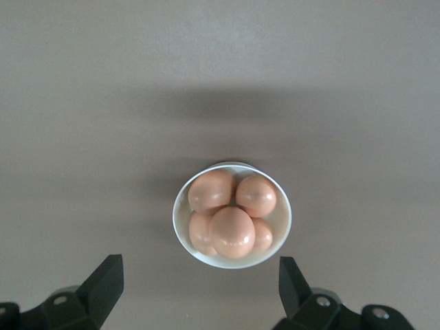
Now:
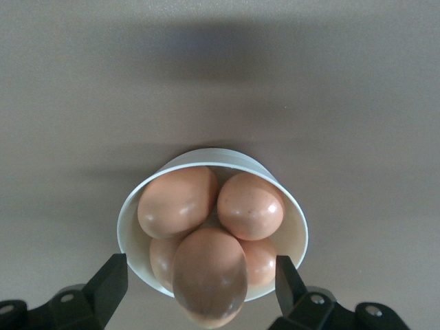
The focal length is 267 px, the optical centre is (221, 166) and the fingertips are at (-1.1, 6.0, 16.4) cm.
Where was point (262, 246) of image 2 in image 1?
[263, 223]
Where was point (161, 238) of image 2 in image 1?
[201, 211]
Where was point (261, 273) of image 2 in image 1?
[261, 242]
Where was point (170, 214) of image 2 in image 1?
[209, 197]
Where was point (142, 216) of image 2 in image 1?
[192, 197]
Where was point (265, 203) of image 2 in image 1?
[265, 192]
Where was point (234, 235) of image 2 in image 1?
[246, 211]
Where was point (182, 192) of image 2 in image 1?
[216, 184]
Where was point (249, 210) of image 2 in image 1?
[256, 195]
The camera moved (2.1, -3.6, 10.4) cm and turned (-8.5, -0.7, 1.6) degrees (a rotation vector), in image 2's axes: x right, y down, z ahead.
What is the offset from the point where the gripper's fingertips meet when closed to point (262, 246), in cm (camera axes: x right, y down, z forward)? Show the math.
In image 1: (263, 223)
Lens distortion: small
Without the rotation = (263, 223) rotated by (8.5, 0.7, -1.6) degrees = (266, 181)
Shift in y = 181 − 246 = -65 px
Pixels from centre = 181 − 166 = 15 px
Depth = (focal length × move down − pixels from centre × move ahead) / shift = (267 × (-3.6) − 15 × 10.4) / (-65) = (-961.2 − 156) / (-65) = -1117.2 / (-65) = 17.2 cm
Right of the camera = (x − centre x) × depth / focal length = (262 − 221) × 17.2 / 267 = 2.6 cm
Down from the camera = (y − centre y) × depth / focal length = (246 − 166) × 17.2 / 267 = 5.2 cm
Offset = (right, down, depth) − fingertips = (2.6, 5.2, 17.2) − (-1.1, 6.0, 16.4) = (3.7, -0.8, 0.8) cm
Between the fingers? maybe
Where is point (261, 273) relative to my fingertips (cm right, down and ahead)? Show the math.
In image 1: (261, 242)
Lens distortion: small
Without the rotation = (261, 242) rotated by (8.5, 0.7, -1.6) degrees = (265, 200)
Shift in y = 200 − 273 = -73 px
Pixels from centre = 200 − 166 = 34 px
Depth = (focal length × move down − pixels from centre × move ahead) / shift = (267 × (-3.6) − 34 × 10.4) / (-73) = (-961.2 − 353.6) / (-73) = -1314.8 / (-73) = 18.0 cm
Right of the camera = (x − centre x) × depth / focal length = (261 − 221) × 18.0 / 267 = 2.7 cm
Down from the camera = (y − centre y) × depth / focal length = (273 − 166) × 18.0 / 267 = 7.2 cm
Offset = (right, down, depth) − fingertips = (2.7, 7.2, 18.0) − (-1.1, 6.0, 16.4) = (3.8, 1.2, 1.6) cm
Between the fingers? no
